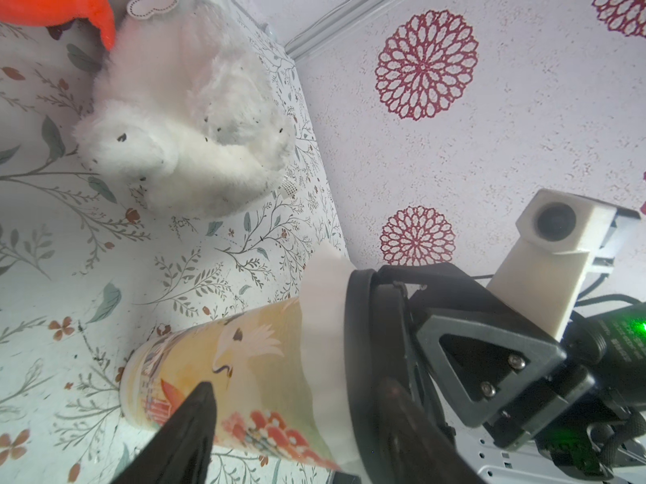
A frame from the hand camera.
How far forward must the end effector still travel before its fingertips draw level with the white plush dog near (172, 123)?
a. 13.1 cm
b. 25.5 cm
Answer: a.
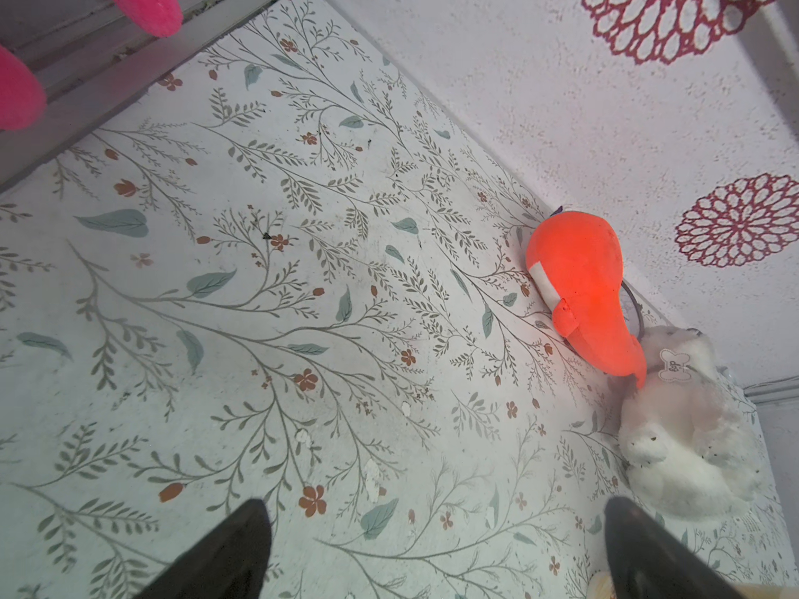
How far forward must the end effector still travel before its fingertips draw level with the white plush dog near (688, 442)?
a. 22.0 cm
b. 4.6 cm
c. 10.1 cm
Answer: a.
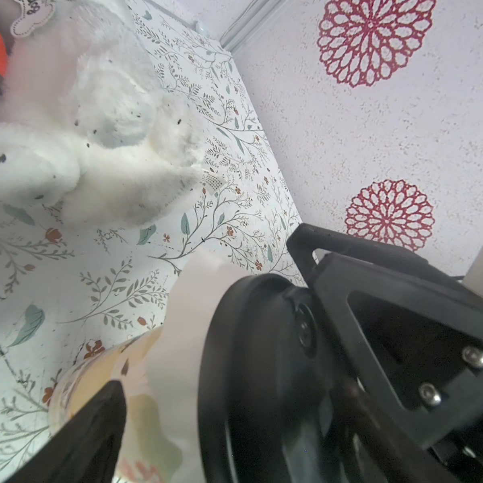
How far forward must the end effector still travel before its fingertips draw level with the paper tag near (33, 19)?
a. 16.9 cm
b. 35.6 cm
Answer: a.
